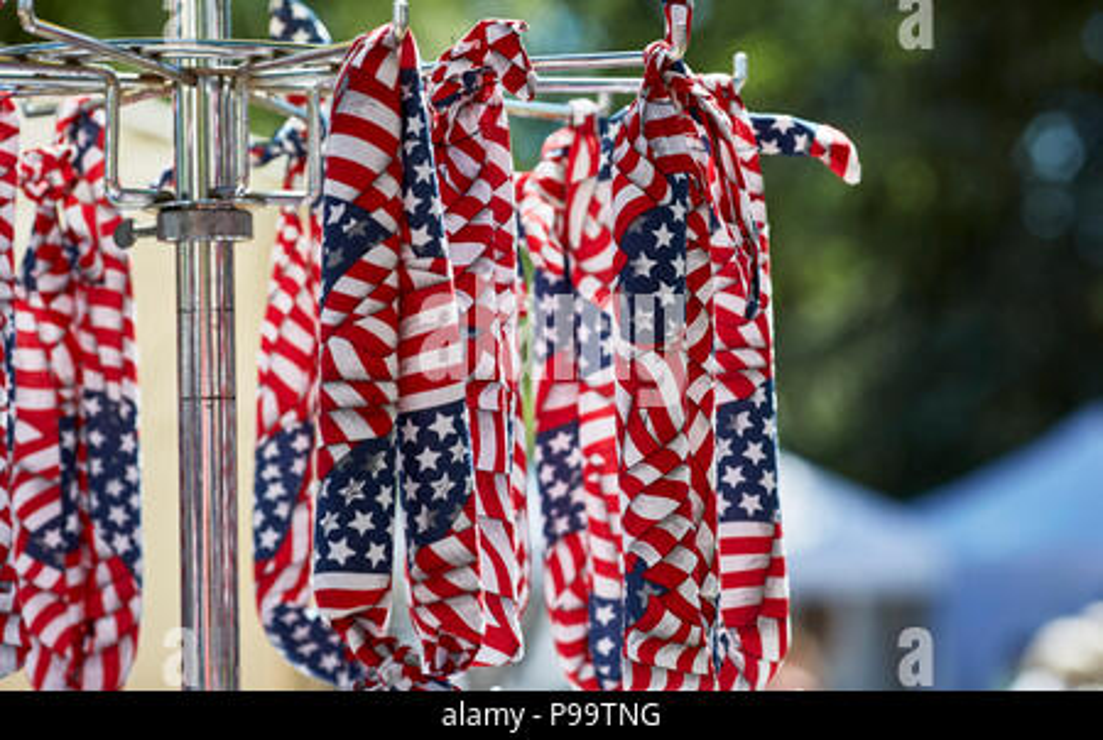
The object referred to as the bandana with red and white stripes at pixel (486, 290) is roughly 0.30 m long.
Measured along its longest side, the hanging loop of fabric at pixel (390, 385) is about 0.30 m.
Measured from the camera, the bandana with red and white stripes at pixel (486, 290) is 1.12 m away.
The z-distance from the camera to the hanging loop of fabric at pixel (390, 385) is 1.05 m.
